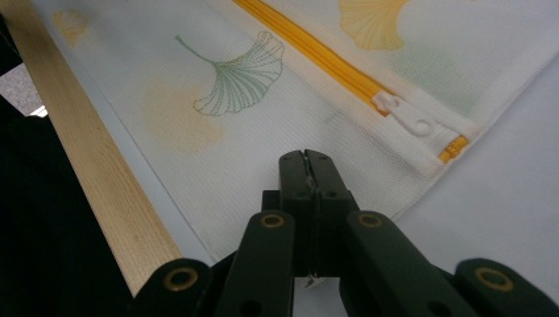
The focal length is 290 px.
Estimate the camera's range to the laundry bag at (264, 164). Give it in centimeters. around 12.1 centimeters
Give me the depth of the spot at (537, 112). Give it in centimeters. around 10.7 centimeters
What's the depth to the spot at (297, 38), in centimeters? around 14.2 centimeters
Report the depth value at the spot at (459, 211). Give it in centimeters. around 9.8 centimeters
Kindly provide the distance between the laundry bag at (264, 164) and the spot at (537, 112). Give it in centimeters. around 10.6 centimeters
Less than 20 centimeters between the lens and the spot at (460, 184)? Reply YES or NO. YES
